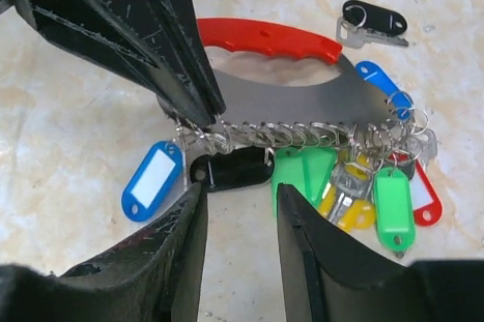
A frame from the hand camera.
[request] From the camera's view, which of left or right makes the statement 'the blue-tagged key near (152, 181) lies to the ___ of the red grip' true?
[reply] Left.
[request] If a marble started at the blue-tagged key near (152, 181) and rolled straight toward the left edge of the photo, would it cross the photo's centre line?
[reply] No.
